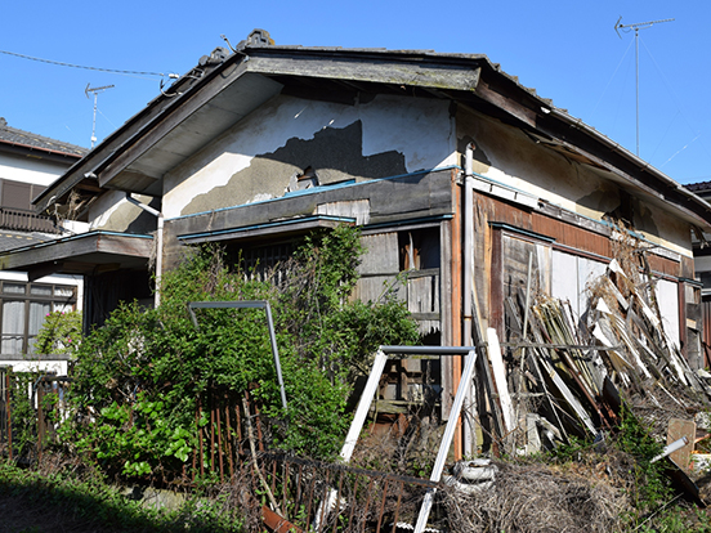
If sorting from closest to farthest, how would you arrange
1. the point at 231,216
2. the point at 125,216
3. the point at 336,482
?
the point at 336,482, the point at 231,216, the point at 125,216

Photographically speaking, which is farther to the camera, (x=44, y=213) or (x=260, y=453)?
(x=44, y=213)

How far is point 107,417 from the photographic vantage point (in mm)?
6615

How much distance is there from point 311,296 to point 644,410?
153 inches

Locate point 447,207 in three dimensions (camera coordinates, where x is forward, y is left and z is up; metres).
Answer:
(6.97, -0.95, 0.60)

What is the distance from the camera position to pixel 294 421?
5506 mm

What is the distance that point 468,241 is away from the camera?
6.91 metres

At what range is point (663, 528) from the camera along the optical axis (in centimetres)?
522

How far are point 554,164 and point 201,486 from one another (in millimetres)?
5780

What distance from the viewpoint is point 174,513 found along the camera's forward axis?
606 centimetres

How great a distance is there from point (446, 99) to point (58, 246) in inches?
249

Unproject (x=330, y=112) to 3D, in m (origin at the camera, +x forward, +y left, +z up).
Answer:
(8.30, 0.31, 1.88)

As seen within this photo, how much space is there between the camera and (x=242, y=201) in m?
9.14

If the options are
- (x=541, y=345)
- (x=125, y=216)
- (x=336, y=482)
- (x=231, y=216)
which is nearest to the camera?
(x=336, y=482)

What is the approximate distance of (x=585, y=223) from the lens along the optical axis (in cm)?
924

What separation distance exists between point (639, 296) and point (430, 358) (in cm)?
452

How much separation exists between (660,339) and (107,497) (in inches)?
307

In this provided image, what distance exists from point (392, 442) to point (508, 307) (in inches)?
77.0

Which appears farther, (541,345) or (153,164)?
(153,164)

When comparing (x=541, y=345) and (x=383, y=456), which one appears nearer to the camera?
(x=383, y=456)

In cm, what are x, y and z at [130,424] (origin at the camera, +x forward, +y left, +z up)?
(655, 214, -151)

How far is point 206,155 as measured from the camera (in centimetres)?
973

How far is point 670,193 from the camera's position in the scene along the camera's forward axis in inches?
419
